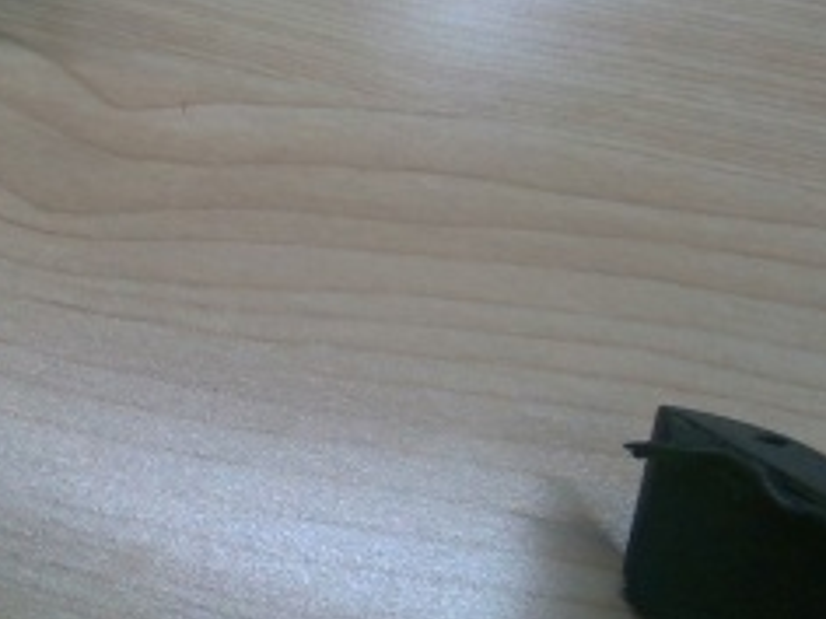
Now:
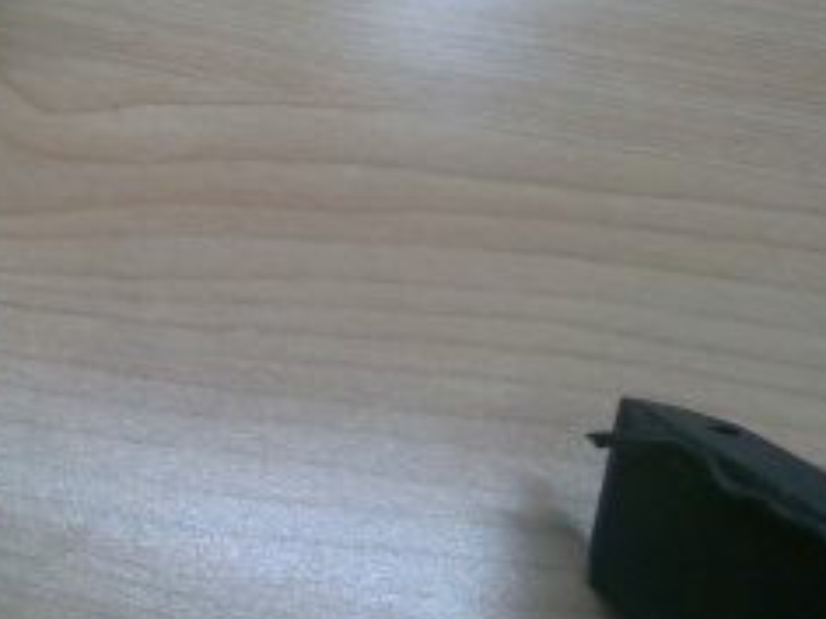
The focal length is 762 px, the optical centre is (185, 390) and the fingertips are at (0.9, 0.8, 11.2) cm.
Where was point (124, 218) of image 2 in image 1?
[193, 222]
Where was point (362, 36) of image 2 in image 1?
[441, 39]
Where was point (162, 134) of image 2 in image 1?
[233, 135]
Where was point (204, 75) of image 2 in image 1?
[277, 74]
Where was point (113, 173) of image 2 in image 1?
[182, 174]
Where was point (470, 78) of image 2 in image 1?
[554, 86]
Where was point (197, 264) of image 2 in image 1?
[269, 273]
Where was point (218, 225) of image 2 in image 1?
[291, 233]
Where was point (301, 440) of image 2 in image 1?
[378, 464]
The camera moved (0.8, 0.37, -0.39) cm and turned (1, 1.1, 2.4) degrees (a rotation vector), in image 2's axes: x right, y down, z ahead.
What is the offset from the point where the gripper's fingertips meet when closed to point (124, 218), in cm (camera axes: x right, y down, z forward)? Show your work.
Match in image 1: (193, 222)
Lens distortion: small
With the camera's turn undone = (193, 222) rotated by (-1, -1.1, -2.4) degrees = (172, 236)
Disparity in x = 172 - 124 = 48 px
Pixels from centre = 172 - 185 = -13 px
Depth = (focal length · move right - pixels from centre · move ahead) / disparity = (762 · 0.8 - (-13) · (-0.39)) / 48 = (609.6 - 5.07) / 48 = 604.53 / 48 = 12.6 cm
Right of the camera = (x - centre x) · depth / focal length = (124 - 185) · 12.6 / 762 = -1.0 cm
Down from the camera = (y - centre y) · depth / focal length = (218 - 390) · 12.6 / 762 = -2.8 cm
From the fingertips = (right, down, depth) - fingertips = (-1.0, -2.8, 12.6) - (0.9, 0.8, 11.2) = (-1.9, -3.6, 1.4) cm
Between the fingers? no
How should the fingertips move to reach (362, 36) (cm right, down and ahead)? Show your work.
Match in image 1: (441, 39)
Lens distortion: small
With the camera's turn undone = (441, 39) rotated by (-1, -1.1, -2.4) degrees = (408, 47)
Disparity in x = 408 - 362 = 46 px
Pixels from centre = 408 - 185 = 223 px
Depth = (focal length · move right - pixels from centre · move ahead) / disparity = (762 · 0.8 - 223 · (-0.39)) / 46 = (609.6 - (-86.97)) / 46 = 696.57 / 46 = 15.1 cm
Right of the camera = (x - centre x) · depth / focal length = (362 - 185) · 15.1 / 762 = 3.5 cm
Down from the camera = (y - centre y) · depth / focal length = (36 - 390) · 15.1 / 762 = -7.0 cm
From the fingertips = (right, down, depth) - fingertips = (3.5, -7.0, 15.1) - (0.9, 0.8, 11.2) = (2.6, -7.8, 3.9) cm
Between the fingers? no
